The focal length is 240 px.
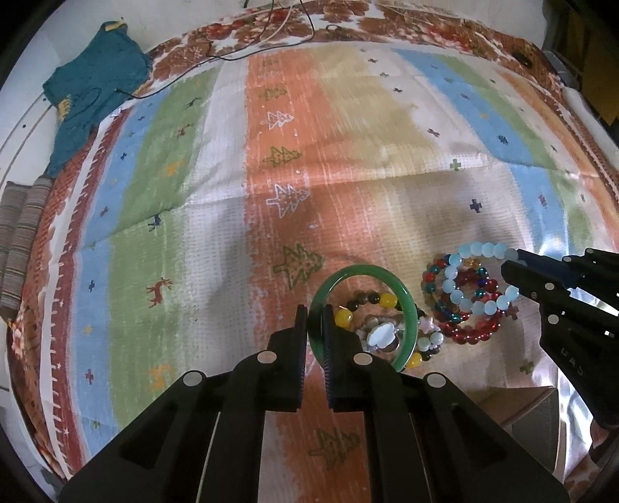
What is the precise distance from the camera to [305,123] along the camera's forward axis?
10.20 inches

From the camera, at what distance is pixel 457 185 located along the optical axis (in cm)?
21.3

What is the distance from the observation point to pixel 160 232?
0.211 m

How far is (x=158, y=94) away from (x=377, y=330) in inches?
23.80

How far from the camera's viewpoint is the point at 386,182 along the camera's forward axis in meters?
0.219

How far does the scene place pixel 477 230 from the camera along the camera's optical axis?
0.194m

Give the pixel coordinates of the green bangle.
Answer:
(363, 309)

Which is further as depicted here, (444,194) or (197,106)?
(197,106)

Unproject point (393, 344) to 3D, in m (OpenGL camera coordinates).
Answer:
(0.059, -0.066, -0.162)

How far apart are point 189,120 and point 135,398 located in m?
0.370

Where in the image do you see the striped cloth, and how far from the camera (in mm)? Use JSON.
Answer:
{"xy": [270, 174], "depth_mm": 231}

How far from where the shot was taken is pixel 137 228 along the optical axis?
0.217m

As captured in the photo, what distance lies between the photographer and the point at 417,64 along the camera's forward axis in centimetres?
32.9

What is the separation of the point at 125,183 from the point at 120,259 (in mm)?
129

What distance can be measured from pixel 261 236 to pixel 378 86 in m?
0.294

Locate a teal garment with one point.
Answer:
(92,89)

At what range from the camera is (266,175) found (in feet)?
0.753

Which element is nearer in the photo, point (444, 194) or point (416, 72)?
point (444, 194)

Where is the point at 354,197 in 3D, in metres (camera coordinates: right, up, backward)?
(0.038, 0.054, -0.215)
